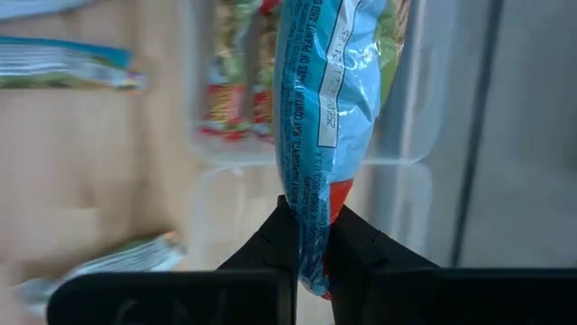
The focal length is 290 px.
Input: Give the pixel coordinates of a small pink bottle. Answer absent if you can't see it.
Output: absent
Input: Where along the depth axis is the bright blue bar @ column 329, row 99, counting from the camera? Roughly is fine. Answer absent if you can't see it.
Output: ~7 centimeters
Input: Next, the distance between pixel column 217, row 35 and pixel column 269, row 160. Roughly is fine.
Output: ~12 centimeters
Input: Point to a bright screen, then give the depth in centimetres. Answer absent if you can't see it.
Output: absent
